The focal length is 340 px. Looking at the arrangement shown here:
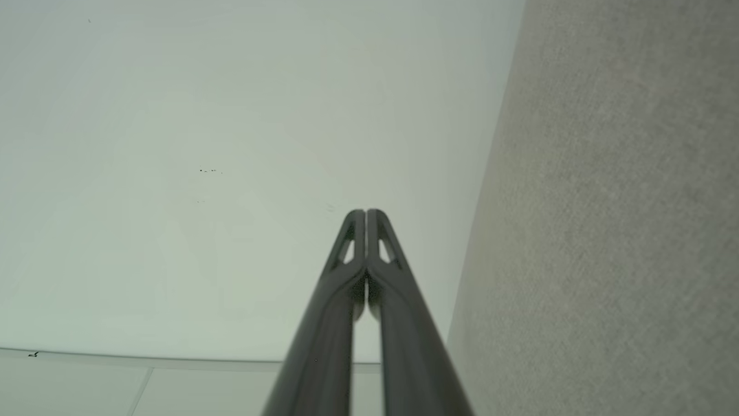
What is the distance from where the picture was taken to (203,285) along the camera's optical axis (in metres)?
0.810

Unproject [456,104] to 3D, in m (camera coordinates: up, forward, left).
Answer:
(0.184, 0.599, -0.154)

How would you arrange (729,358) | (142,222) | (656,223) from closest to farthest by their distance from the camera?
(729,358)
(656,223)
(142,222)

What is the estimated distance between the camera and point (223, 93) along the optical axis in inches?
22.98

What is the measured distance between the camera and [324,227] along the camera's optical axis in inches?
29.63

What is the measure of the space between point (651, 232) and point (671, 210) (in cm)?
1.6

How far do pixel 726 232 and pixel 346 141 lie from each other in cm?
55.9

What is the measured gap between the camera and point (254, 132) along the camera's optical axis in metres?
0.625

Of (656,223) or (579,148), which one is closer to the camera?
(656,223)

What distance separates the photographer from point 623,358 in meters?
0.182

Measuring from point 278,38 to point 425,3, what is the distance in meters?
0.238

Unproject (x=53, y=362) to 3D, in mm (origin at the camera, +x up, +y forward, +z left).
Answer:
(-412, 851, 840)

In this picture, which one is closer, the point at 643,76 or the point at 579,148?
the point at 643,76

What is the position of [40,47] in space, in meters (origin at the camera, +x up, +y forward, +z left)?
(0.269, 0.525, 0.553)

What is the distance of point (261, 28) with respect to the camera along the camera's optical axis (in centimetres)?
52.7

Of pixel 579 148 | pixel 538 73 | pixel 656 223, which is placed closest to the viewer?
pixel 656 223

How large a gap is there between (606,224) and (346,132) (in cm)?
49.3

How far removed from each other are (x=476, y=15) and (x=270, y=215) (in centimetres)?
53.8

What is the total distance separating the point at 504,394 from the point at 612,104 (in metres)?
0.282

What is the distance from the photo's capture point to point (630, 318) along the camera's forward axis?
0.582 ft

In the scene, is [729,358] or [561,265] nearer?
[729,358]

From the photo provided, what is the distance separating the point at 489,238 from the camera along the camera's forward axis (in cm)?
39.7

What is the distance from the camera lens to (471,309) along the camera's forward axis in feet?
1.527
